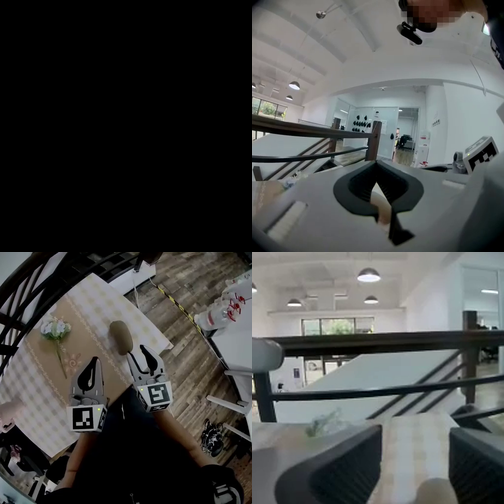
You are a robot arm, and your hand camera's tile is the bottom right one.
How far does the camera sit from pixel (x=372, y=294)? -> 636.8 cm
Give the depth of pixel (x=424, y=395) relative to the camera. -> 231.8 cm
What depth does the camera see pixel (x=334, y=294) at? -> 614.0 cm
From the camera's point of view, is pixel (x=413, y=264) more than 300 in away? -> no
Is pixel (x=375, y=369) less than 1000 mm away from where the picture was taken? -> no
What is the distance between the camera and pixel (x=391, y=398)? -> 242.9 cm
